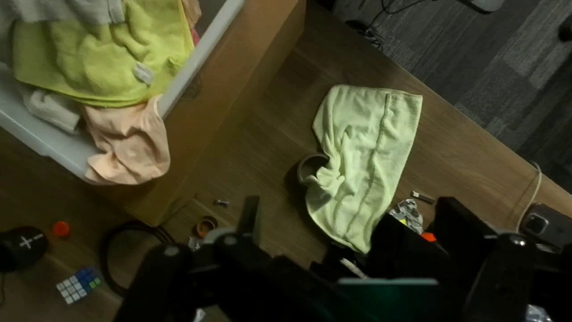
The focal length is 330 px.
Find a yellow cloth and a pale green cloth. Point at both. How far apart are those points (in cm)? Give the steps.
Yellow cloth: at (103, 58), depth ≈ 44.1 cm
Pale green cloth: at (366, 157), depth ≈ 78.4 cm
Difference in the image plane ≈ 45.4 cm
Depth difference = 78.4 - 44.1 = 34.3 cm
Straight-line distance = sqrt(difference in the image plane^2 + depth difference^2) = sqrt(45.4^2 + 34.3^2) = 56.9 cm
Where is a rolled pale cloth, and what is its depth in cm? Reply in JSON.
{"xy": [54, 109], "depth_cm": 45.2}
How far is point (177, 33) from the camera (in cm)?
46.2
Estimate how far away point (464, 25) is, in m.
1.438
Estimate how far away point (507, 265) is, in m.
0.096
